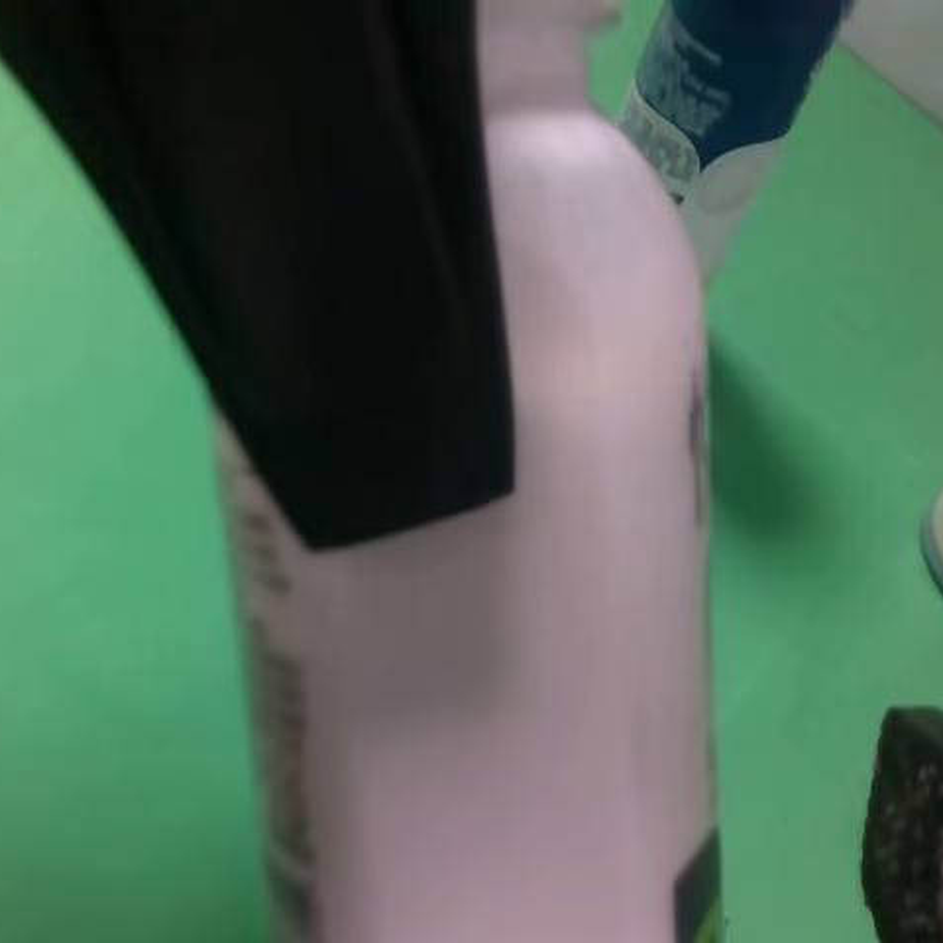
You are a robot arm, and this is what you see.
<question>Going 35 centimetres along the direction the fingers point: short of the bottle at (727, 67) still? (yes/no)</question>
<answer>No</answer>
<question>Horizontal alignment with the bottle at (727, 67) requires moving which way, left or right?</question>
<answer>right</answer>
